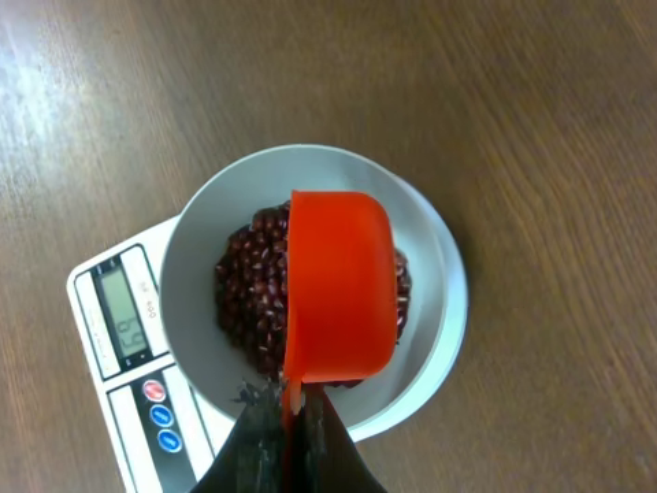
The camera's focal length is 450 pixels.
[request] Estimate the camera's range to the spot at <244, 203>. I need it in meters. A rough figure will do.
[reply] About 0.22 m.
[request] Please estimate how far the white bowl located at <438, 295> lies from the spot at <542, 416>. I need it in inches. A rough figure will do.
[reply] About 5 in.
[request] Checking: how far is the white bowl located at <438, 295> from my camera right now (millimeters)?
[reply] About 181 mm.
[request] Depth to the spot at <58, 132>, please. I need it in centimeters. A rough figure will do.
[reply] About 30 cm.
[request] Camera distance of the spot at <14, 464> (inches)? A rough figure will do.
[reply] About 11 in.
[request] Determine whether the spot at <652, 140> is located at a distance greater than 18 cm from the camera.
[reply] Yes.
